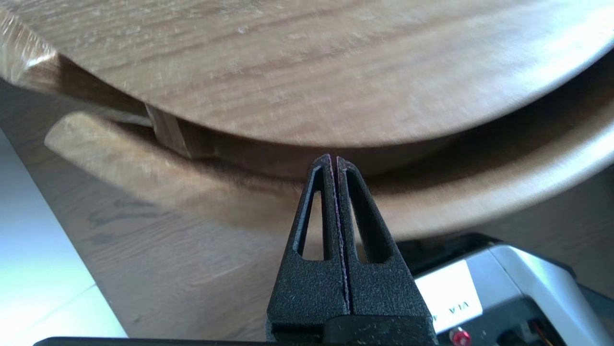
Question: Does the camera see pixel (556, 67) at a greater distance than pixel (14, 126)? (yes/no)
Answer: No

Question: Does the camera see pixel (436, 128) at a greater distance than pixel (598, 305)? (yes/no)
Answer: No

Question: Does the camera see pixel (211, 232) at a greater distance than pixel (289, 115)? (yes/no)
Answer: Yes

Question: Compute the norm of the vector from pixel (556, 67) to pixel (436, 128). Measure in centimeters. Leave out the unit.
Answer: 6.4

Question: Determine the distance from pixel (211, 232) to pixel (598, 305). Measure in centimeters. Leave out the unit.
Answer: 74.6

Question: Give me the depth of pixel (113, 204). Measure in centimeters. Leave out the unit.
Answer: 71.2

